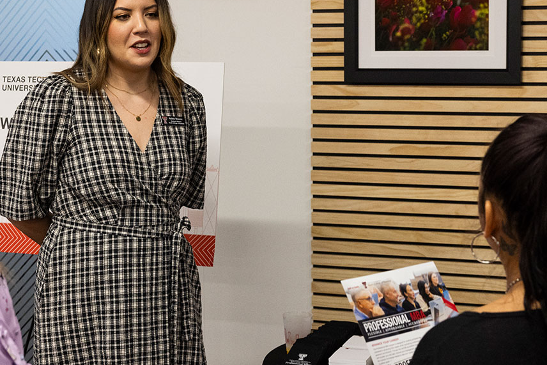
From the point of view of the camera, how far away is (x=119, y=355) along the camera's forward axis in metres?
2.51

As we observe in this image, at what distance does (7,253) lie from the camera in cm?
432

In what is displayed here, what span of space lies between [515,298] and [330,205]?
240cm

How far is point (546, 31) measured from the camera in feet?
10.4

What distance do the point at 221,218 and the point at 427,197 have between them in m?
1.02

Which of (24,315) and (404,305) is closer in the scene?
(404,305)

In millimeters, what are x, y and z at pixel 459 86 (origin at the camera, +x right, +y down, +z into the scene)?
(830, -428, 3329)

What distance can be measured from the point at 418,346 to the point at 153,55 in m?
1.74

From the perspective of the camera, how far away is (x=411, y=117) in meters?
3.41

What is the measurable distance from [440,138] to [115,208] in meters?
1.56

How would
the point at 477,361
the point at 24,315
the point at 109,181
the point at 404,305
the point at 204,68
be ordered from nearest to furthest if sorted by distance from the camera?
the point at 477,361 < the point at 404,305 < the point at 109,181 < the point at 204,68 < the point at 24,315

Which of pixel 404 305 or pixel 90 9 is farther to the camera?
pixel 90 9

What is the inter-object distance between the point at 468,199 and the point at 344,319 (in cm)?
82

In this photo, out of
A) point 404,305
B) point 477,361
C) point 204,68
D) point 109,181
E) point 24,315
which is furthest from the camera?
point 24,315

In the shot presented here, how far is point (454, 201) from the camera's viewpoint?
3.38 metres

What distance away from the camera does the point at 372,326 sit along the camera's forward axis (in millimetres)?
1361

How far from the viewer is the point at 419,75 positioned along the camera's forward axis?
11.0 feet

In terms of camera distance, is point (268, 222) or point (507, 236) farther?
point (268, 222)

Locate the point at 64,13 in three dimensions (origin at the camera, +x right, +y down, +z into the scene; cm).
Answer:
(-111, -90, 407)

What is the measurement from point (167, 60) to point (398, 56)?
3.85ft

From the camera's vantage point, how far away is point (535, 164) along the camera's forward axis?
3.69ft

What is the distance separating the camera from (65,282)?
8.22ft

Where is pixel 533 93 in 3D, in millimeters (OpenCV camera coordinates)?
(1127, -384, 3210)
